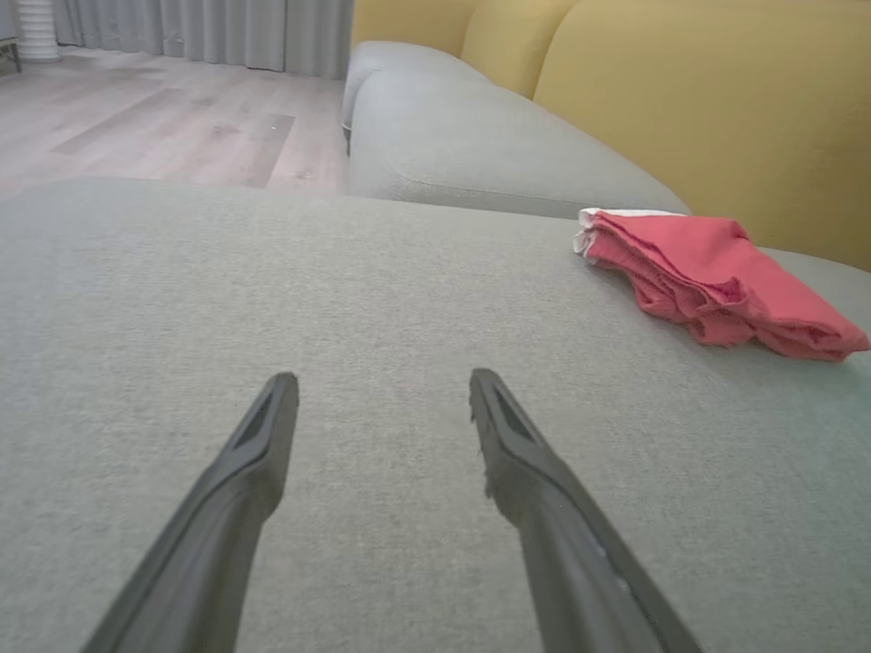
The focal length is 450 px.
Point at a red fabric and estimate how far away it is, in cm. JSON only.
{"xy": [710, 284], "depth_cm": 28.1}
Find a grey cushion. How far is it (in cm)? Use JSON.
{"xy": [460, 146], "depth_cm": 73.7}
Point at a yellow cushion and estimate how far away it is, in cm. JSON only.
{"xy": [778, 102], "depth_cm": 65.3}
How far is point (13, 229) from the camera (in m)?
0.33
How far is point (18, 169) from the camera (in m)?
1.29
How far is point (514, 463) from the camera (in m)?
0.08
